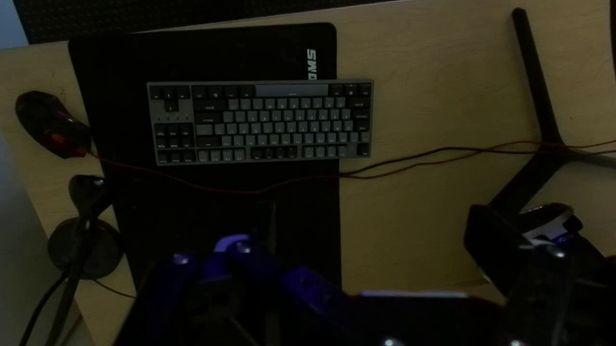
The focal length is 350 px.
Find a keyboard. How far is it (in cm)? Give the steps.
Position in the image: (272, 120)
Opposite edges: (151, 123), (371, 121)
Size in pixels = √((371 - 151)² + (123 - 121)²) = 220 px
True size ≈ 35.8 cm
Distance from the camera = focal length · true size / size in pixels = 350 · 35.8 / 220 = 57.0 cm
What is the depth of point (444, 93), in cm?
61.7
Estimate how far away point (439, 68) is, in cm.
60.0
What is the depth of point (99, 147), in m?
0.58
